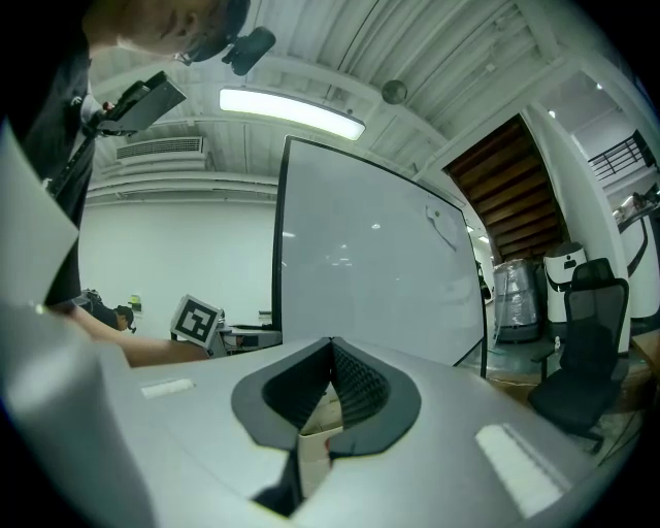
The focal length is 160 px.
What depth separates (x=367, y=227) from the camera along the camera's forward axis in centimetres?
50.5

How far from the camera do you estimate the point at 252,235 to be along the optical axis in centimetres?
191.8

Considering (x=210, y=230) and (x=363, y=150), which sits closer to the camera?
(x=363, y=150)

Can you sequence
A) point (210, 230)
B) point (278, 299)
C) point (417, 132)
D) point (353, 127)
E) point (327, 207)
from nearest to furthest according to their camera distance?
1. point (278, 299)
2. point (327, 207)
3. point (353, 127)
4. point (417, 132)
5. point (210, 230)

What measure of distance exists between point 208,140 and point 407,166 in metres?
2.532

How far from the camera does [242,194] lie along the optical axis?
1918mm

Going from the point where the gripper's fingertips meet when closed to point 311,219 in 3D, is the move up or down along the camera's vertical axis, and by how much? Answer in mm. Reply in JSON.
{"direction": "up", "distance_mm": 170}

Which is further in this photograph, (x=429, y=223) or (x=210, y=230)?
(x=210, y=230)

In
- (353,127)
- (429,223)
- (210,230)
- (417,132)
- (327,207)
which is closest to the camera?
(327,207)

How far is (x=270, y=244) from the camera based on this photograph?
6.505 ft

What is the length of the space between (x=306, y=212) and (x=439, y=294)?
25.20 inches

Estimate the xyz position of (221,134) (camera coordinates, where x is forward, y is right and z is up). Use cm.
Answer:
(120.1, -119.9, 138.1)

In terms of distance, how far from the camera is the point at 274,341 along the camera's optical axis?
0.270 m

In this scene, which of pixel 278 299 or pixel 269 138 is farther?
pixel 269 138

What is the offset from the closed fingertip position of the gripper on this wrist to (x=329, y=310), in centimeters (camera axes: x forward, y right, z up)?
(27.5, 0.2, -7.2)

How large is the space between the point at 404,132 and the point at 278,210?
1.900 metres

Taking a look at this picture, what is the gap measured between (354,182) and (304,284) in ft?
1.353

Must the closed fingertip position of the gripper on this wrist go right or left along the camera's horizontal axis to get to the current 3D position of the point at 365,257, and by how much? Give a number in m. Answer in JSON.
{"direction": "right", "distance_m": 0.112}

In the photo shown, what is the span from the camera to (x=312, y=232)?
0.413m

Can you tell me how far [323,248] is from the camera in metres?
0.416

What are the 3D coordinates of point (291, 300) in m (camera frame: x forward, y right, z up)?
(0.347, -0.092, -0.091)

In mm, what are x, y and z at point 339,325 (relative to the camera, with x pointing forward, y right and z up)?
(384, 22, -165)

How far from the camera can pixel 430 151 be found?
1.549 metres

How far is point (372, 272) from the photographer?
0.469 metres

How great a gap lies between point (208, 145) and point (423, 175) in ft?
8.507

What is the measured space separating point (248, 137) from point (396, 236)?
1883 millimetres

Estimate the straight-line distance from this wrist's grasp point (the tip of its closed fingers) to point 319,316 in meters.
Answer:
0.274
